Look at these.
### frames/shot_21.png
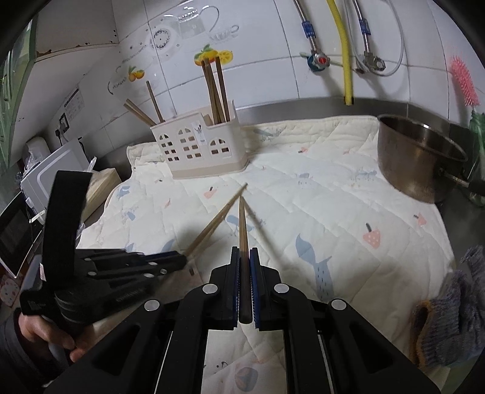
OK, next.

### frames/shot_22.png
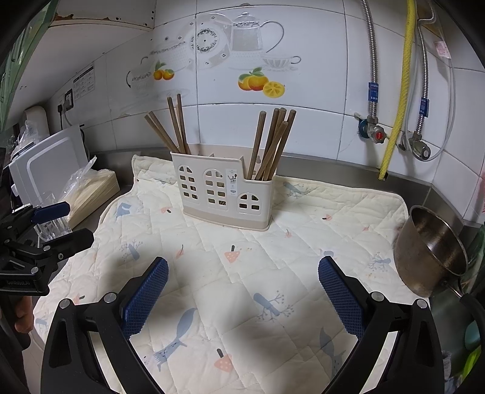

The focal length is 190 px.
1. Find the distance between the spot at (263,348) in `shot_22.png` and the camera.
I'd estimate 7in.
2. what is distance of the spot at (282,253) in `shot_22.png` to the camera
12in from the camera.
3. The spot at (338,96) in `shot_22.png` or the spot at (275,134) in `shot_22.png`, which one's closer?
It's the spot at (275,134) in `shot_22.png`.
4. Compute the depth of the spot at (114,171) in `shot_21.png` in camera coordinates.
About 21in.
